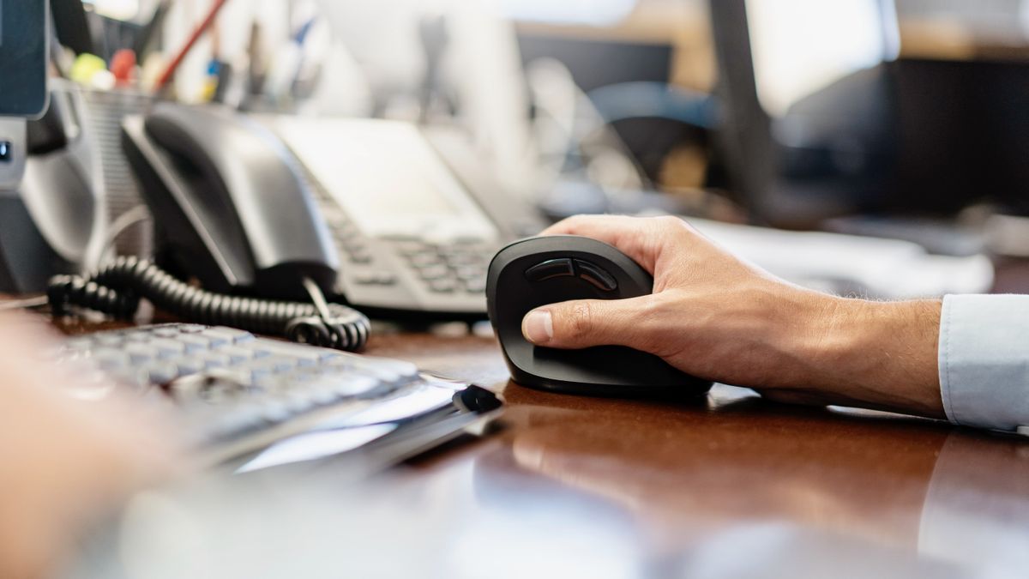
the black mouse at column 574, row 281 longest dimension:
0.123 m.
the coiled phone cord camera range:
0.784 m.
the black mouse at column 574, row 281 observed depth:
0.697 m.
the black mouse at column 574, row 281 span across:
0.082 m.
